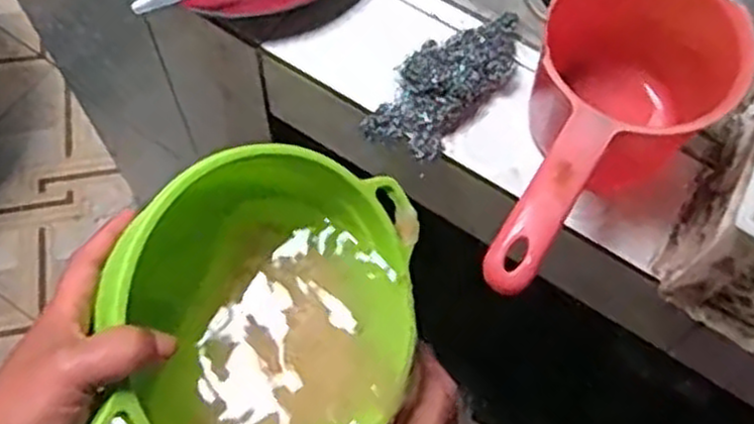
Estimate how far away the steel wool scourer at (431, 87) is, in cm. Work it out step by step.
Edge pixels: (512, 14), (384, 143)
True size ≈ 14.2 cm
Size in pixels = √((512 − 384)² + (143 − 14)²) = 182 px
Focal length ≈ 780 px
Distance from the camera = focal length × true size ÷ size in pixels = 780 × 14.2 ÷ 182 = 60.9 cm
